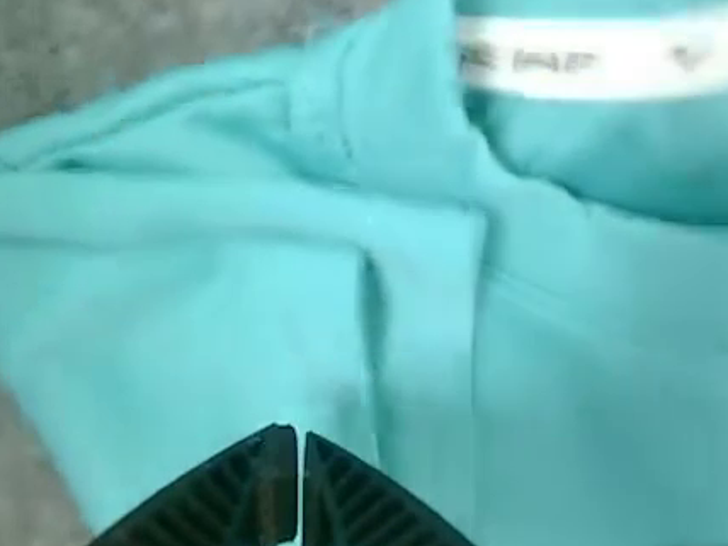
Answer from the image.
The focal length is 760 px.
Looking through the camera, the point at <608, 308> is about 13.6 cm away.
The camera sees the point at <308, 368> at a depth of 13.8 cm.
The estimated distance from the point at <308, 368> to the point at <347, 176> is 3.6 cm.
